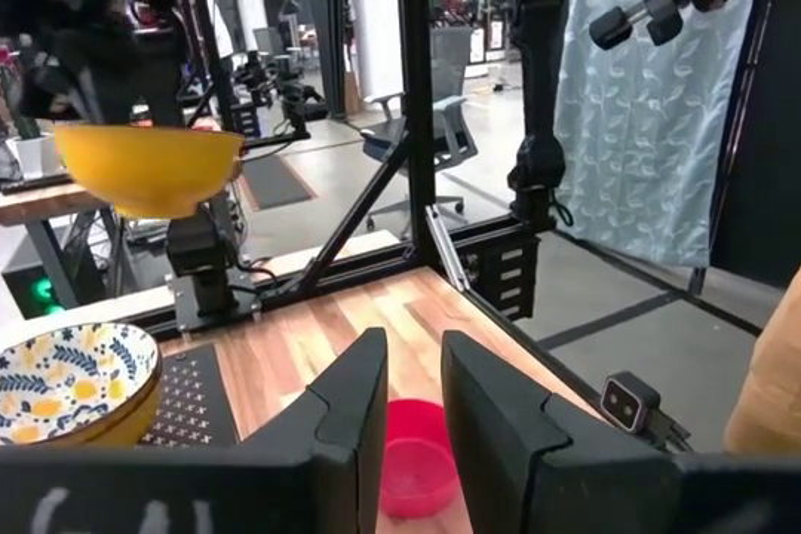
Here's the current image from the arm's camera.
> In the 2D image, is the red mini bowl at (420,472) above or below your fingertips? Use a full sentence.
In the 2D image, the red mini bowl at (420,472) is below the fingertips.
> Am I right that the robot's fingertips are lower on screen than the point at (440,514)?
No.
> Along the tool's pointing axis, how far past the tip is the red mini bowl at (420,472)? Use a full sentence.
Looking down the gripper's axis, the fingertips are behind the red mini bowl at (420,472) by 11.4 in.
